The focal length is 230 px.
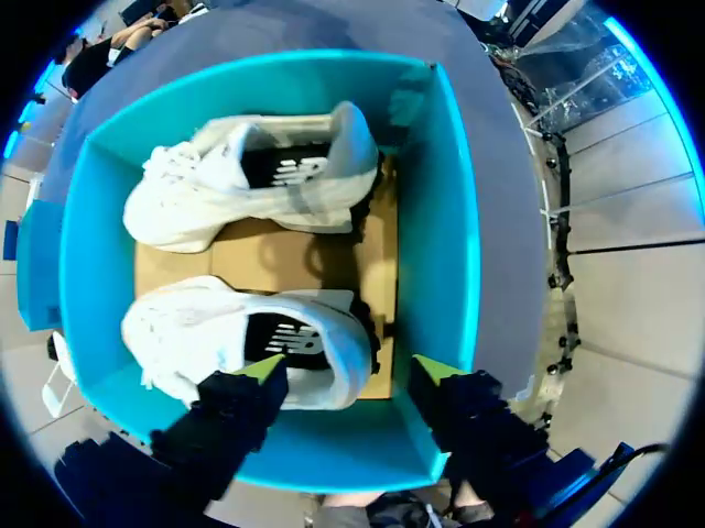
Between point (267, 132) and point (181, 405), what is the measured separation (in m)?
0.270

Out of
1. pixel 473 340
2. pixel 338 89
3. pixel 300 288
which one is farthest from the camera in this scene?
pixel 300 288

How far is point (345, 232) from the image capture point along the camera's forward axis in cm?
23.1

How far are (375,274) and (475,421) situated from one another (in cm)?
18.9

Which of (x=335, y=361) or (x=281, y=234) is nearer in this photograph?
(x=335, y=361)

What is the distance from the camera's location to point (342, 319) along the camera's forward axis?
16.5 centimetres

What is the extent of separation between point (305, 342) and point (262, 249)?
0.109 meters

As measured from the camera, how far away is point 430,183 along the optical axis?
6.02 inches

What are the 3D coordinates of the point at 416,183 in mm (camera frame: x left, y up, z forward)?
(-55, 72, 180)

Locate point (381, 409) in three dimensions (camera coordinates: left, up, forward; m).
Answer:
(-0.033, -0.149, 0.214)

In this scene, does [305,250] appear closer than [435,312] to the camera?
No

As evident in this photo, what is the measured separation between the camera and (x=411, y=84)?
0.423ft

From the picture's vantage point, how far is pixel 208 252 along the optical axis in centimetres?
23.2

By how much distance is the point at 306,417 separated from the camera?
0.193 m

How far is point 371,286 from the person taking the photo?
239mm

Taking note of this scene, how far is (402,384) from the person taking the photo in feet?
0.666

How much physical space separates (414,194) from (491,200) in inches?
5.80

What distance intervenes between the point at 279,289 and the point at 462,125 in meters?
0.218

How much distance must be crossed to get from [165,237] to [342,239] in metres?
0.184

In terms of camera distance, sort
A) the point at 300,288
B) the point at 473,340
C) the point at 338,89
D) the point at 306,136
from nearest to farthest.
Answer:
the point at 473,340 → the point at 338,89 → the point at 306,136 → the point at 300,288

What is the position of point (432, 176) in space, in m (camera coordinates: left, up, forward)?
(-0.057, 0.065, 0.147)

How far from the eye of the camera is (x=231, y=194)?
13.7 cm

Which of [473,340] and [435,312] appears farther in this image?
[435,312]
